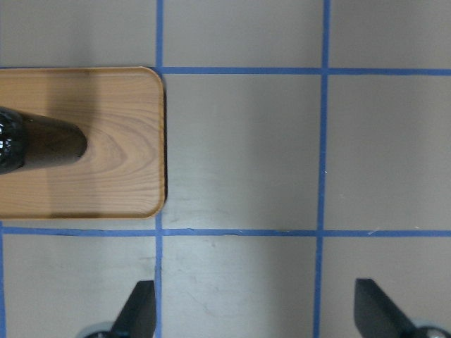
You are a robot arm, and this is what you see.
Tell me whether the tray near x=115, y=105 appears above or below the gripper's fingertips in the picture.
above

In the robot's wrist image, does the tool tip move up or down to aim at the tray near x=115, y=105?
up

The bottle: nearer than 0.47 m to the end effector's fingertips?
yes

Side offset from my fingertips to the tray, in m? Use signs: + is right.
-0.177

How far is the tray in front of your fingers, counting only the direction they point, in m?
0.331

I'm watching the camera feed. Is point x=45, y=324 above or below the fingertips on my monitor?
below

